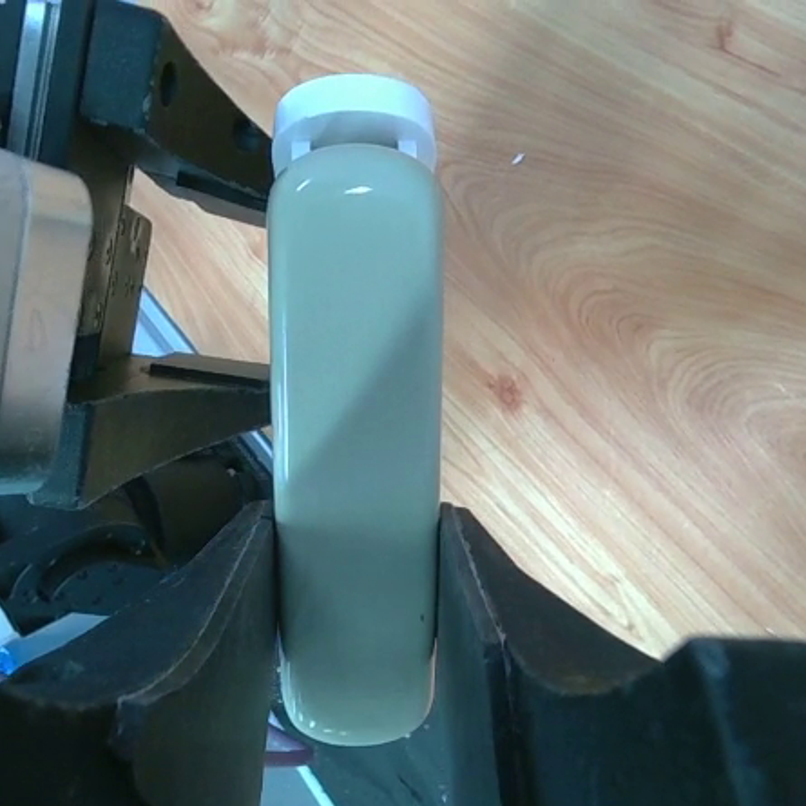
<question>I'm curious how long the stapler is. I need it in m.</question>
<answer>0.119 metres, roughly.</answer>
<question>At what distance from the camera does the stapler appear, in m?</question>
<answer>Roughly 0.126 metres.</answer>
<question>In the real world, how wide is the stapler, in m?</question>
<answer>I'd say 0.027 metres.</answer>
